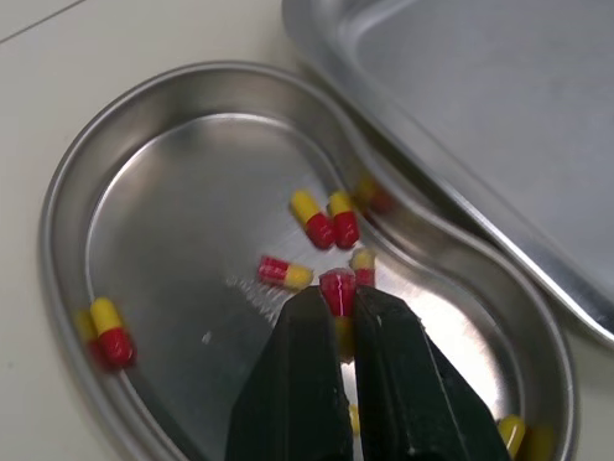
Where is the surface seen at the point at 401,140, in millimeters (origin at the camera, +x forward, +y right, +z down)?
(162, 31, -29)

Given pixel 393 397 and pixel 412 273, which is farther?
pixel 412 273

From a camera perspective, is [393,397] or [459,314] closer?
[393,397]

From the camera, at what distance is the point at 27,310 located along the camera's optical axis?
15.1 cm

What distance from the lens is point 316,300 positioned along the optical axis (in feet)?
0.295

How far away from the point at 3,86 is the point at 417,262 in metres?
0.174

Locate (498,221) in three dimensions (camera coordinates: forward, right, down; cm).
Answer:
(14.8, 5.8, -0.3)

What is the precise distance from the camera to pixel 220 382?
0.141 meters

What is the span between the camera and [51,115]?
18.7 cm

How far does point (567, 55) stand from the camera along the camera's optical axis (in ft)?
0.702

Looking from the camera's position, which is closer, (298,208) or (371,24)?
(298,208)

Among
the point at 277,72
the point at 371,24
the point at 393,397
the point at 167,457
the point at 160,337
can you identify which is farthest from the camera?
the point at 371,24

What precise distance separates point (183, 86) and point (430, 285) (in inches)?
4.22

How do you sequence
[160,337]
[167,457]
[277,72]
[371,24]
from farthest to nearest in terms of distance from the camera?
[371,24], [277,72], [160,337], [167,457]

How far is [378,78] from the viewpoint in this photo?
0.205 meters

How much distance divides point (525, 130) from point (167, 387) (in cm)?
16.2

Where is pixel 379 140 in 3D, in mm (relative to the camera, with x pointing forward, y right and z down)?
(166, 24, -30)

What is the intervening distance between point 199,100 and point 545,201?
130mm

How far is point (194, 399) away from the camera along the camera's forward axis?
0.452 feet

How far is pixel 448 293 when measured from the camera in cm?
15.4

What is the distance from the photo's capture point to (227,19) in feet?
0.695

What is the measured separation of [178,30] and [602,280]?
18.9 centimetres

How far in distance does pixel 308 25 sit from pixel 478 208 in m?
0.093
